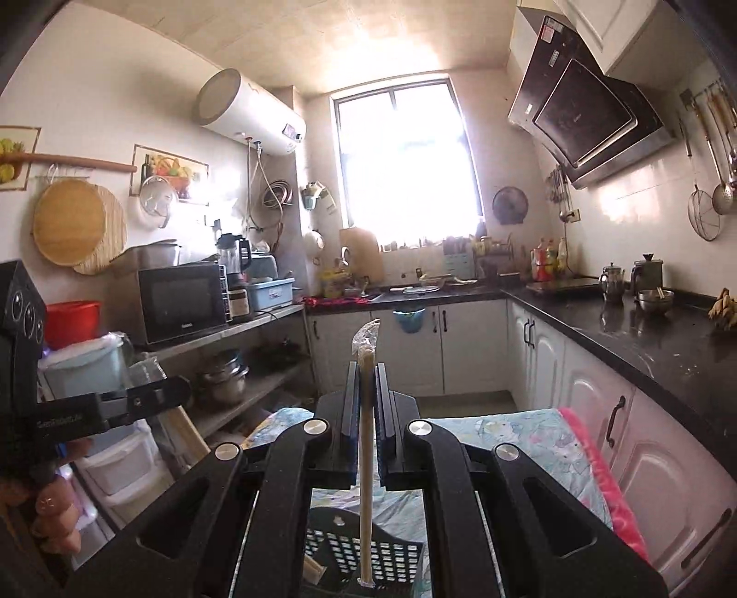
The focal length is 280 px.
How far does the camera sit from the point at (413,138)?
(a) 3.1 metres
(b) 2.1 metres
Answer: (b) 2.1 metres
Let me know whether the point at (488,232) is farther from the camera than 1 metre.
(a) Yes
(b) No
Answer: (a) Yes
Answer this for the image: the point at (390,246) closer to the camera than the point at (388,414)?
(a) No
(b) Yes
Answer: (a) No
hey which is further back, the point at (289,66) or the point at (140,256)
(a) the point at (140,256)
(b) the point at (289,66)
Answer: (b) the point at (289,66)
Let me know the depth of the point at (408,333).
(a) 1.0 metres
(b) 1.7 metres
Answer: (b) 1.7 metres
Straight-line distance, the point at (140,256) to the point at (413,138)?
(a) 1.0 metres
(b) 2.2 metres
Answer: (b) 2.2 metres
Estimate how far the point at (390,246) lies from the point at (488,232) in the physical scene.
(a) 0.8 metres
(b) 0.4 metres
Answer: (a) 0.8 metres
